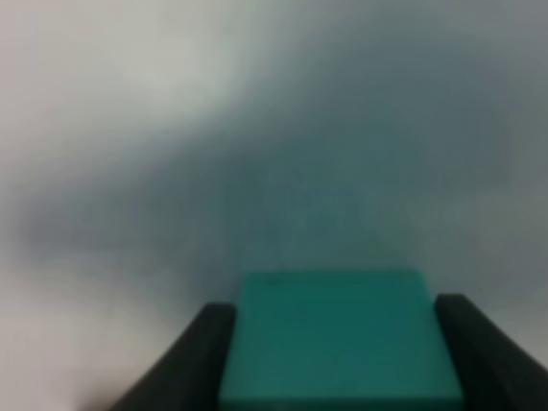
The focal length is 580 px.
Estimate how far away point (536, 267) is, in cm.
12.6
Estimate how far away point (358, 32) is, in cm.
10.9
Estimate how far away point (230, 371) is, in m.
0.108
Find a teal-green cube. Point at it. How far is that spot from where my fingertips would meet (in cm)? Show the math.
Where the fingertips would meet: at (321, 327), depth ≈ 12.0 cm
Teal-green cube: at (333, 341), depth ≈ 11.2 cm
Ahead = object depth - fingertip depth = 11.2 - 12.0 = -0.8 cm
Right of the fingertips ≈ 0.2 cm
Down from the fingertips ≈ 0.1 cm
Distance = √(ahead² + right² + down²) = √((-0.8)² + 0.2² + 0.1²) = 0.8 cm
